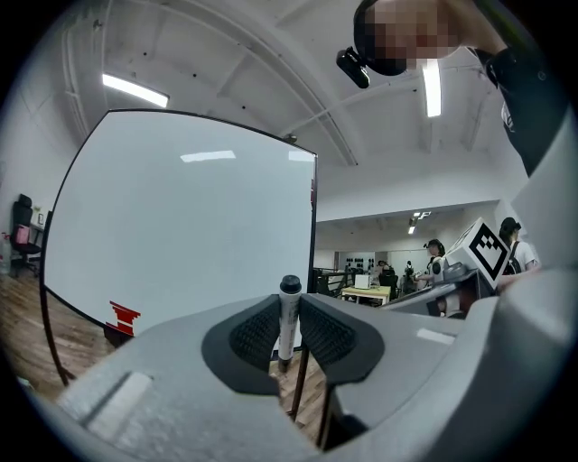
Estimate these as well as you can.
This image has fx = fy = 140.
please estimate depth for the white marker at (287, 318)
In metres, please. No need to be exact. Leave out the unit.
0.1
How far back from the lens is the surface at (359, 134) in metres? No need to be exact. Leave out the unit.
2.1
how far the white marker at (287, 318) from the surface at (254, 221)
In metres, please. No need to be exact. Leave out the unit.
0.4
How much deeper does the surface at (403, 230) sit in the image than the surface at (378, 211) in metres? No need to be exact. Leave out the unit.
1.9
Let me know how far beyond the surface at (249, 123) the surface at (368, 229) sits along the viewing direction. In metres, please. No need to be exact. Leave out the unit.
2.6
